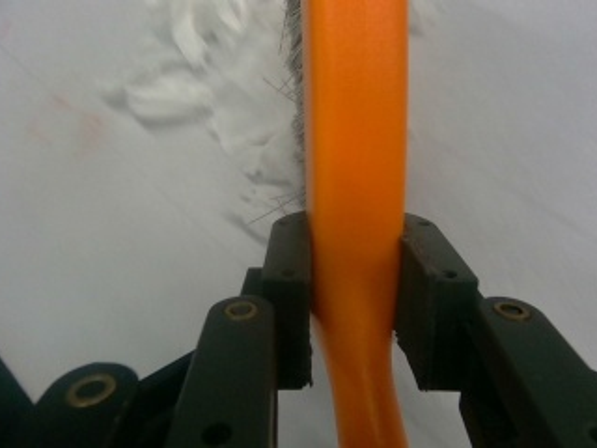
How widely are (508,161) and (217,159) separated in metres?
0.126

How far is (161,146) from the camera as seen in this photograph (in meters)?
0.201

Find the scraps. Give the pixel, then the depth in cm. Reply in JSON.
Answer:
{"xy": [200, 92], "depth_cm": 20.0}

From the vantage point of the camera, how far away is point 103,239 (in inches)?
7.69

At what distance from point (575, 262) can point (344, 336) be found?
10.3 cm

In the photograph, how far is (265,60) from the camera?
7.83 inches

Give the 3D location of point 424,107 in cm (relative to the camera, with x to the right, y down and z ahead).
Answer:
(5.4, -5.0, 17.2)

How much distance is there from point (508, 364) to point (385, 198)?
43 millimetres

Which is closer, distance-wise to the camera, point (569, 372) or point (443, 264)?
point (569, 372)

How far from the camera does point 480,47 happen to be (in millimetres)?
172

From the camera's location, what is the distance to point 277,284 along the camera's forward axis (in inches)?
2.99

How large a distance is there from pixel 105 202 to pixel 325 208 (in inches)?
5.84

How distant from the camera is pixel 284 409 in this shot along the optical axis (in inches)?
6.09

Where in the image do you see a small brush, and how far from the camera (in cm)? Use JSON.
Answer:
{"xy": [355, 140], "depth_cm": 8.7}

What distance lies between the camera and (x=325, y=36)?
8.4cm

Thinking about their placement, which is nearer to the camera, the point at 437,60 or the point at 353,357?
the point at 353,357

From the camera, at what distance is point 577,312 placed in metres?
0.138

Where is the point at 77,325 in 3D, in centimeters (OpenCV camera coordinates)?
(-10.0, 4.6, 18.8)

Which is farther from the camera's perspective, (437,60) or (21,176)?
(21,176)
